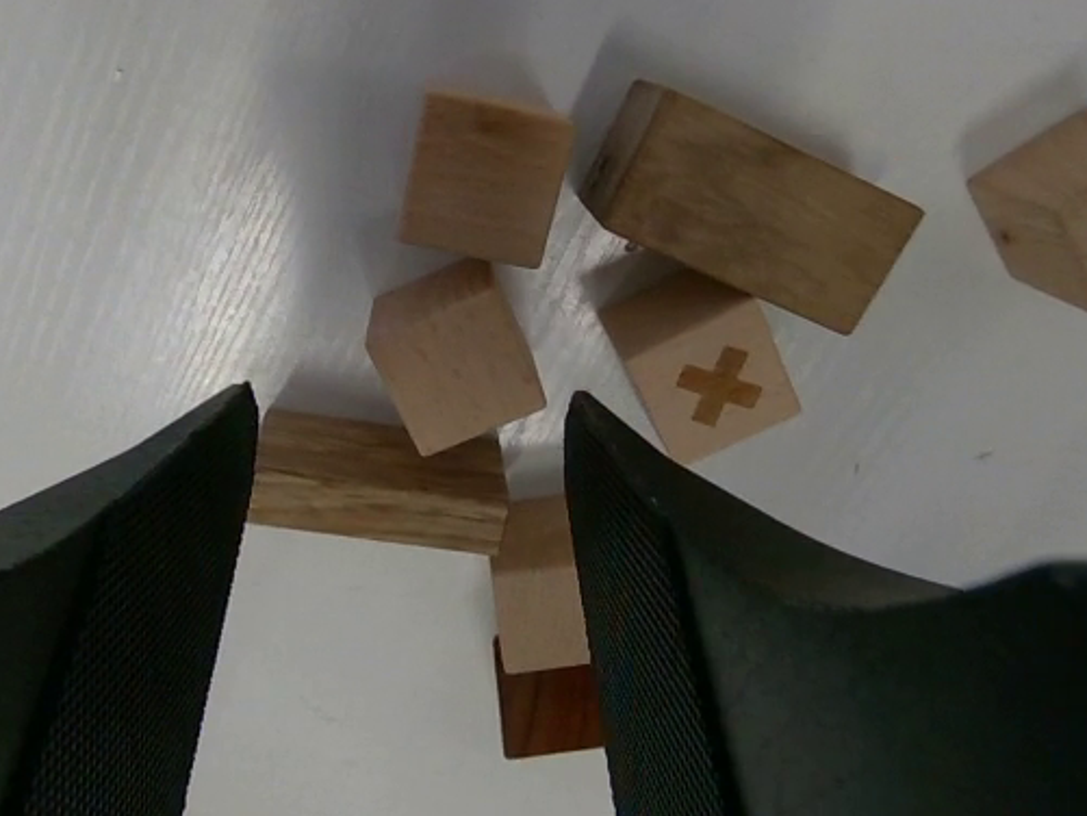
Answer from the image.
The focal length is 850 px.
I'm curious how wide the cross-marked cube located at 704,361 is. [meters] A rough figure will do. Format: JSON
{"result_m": 0.03}
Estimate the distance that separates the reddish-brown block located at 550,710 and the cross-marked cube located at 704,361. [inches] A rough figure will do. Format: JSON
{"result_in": 4}
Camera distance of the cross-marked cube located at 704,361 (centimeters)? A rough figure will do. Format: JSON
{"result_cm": 18}
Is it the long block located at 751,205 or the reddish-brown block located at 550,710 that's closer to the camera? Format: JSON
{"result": "long block"}
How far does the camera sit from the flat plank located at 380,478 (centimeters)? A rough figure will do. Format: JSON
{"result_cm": 19}
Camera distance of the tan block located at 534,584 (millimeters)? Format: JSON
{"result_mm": 197}
